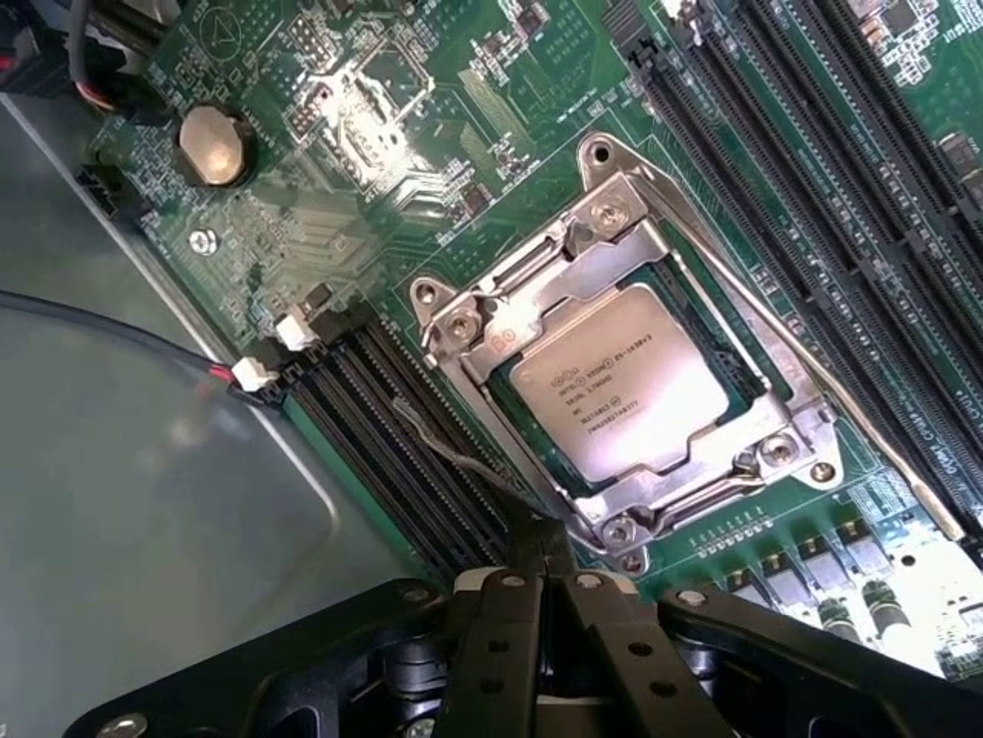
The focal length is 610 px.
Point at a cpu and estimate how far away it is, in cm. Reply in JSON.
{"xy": [622, 377], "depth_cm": 14.9}
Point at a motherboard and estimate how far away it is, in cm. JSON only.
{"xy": [386, 139], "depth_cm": 15.4}
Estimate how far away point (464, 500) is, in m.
0.18
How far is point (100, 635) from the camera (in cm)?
12.0
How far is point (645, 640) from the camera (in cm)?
8.8
